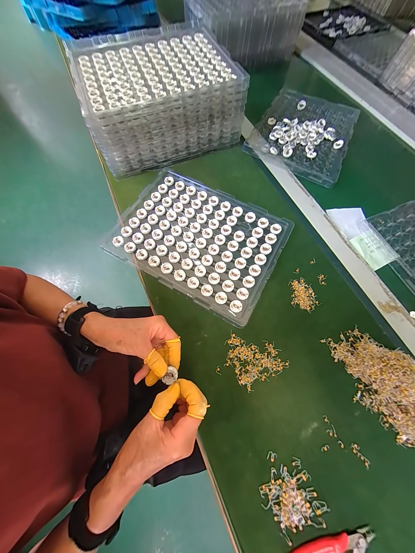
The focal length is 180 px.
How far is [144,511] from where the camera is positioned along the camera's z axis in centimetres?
76.7

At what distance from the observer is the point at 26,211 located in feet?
4.392

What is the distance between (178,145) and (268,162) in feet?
0.771

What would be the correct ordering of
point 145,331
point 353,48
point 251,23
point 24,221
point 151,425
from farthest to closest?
point 24,221 > point 353,48 > point 251,23 > point 145,331 > point 151,425

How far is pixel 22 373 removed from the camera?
19.4 cm

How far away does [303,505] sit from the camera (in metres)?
0.250

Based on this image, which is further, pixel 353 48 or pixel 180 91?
pixel 353 48

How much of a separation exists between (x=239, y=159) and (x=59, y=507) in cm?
70.2

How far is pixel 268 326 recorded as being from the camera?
332 millimetres

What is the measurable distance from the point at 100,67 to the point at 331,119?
0.638 m

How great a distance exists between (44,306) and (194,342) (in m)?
0.251

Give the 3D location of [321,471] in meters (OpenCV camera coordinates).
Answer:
(0.170, 0.290, 0.264)

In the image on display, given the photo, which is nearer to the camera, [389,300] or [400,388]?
[400,388]

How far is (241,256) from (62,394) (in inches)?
13.85

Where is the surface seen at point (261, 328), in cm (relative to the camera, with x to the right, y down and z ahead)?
(10.0, 9.7, 33.1)

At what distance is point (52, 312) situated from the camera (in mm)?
282

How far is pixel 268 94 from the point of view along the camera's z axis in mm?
749

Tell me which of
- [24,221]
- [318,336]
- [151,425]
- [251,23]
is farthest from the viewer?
[24,221]

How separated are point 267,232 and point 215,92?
1.027ft

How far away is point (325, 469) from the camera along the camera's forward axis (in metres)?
0.265

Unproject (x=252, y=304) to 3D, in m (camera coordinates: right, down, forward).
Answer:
(0.086, 0.054, 0.340)

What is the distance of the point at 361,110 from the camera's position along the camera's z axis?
55.3 cm
